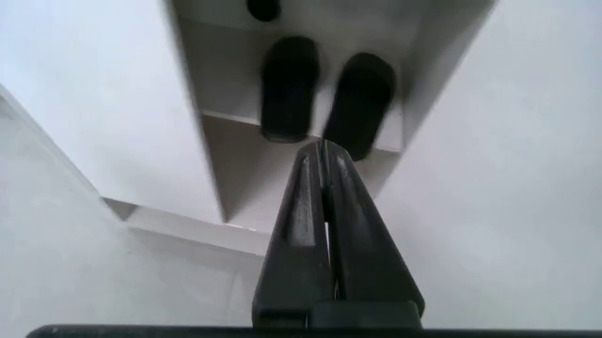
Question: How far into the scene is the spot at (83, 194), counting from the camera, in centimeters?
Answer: The camera is 79.5 centimeters from the spot at (83, 194).

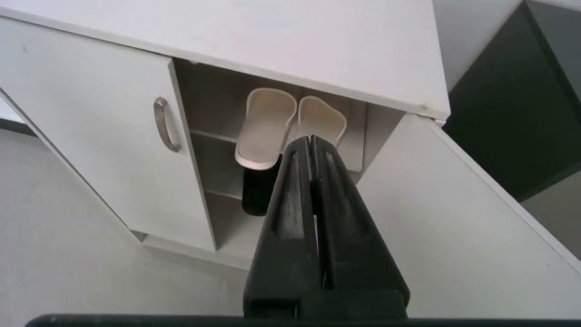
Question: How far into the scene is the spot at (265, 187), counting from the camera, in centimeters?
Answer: The camera is 72.8 centimeters from the spot at (265, 187).

